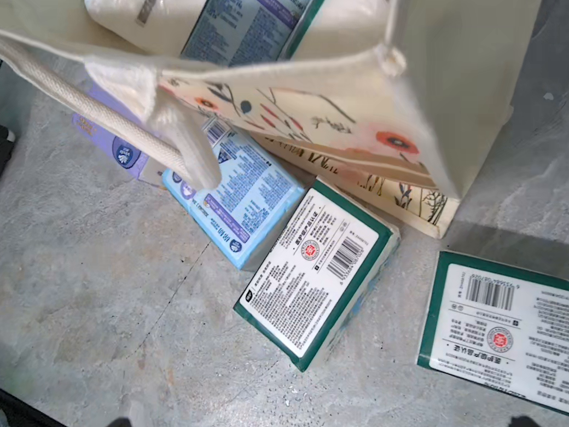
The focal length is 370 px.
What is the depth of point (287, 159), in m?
0.407
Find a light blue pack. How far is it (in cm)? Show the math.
Location: (239, 192)
Edges: (200, 227), (269, 154)
Size in pixels = sqrt((269 - 200)^2 + (227 - 154)^2) = 100 px
Actual size: about 9.7 cm
Depth = focal length * actual size / size in pixels = 370 * 9.7 / 100 = 35.9 cm
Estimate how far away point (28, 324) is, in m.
0.487
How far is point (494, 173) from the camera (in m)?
0.358
